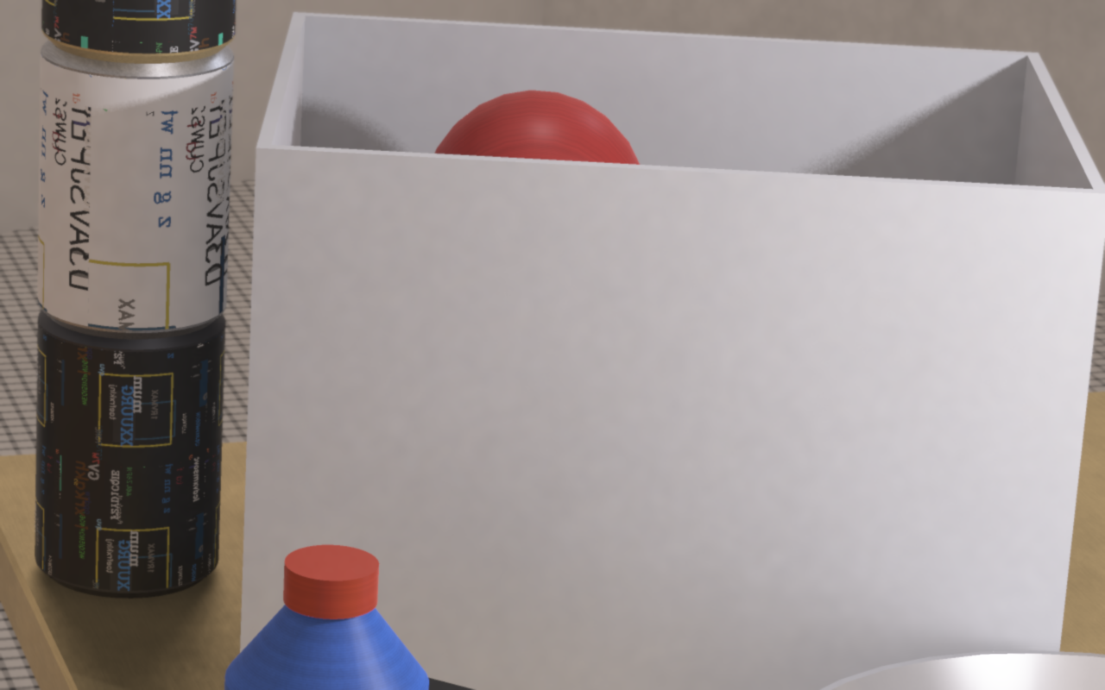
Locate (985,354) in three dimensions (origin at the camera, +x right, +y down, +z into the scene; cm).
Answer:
(15.4, 0.3, 132.1)

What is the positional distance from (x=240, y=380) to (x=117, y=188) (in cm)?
277.0

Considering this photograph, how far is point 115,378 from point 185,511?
0.07 meters

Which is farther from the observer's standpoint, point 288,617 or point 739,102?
point 739,102

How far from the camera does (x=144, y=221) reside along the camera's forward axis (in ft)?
4.63

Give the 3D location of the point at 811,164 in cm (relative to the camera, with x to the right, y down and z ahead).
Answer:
(10.5, -7.3, 150.1)

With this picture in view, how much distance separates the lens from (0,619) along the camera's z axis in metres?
3.50

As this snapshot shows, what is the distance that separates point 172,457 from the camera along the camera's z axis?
4.765 ft

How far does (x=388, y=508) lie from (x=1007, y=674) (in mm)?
234

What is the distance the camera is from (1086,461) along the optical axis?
1681mm

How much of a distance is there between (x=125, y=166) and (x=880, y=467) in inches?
12.19

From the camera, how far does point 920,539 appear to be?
4.411ft

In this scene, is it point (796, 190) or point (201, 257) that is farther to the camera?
point (201, 257)

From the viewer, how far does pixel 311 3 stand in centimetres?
491.9

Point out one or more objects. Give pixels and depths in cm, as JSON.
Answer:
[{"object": "can", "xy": [128, 460], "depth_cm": 144.7}]

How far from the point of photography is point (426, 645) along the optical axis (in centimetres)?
135.8

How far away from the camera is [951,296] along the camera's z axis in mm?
1314

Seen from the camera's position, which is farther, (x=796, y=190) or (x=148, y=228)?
(x=148, y=228)
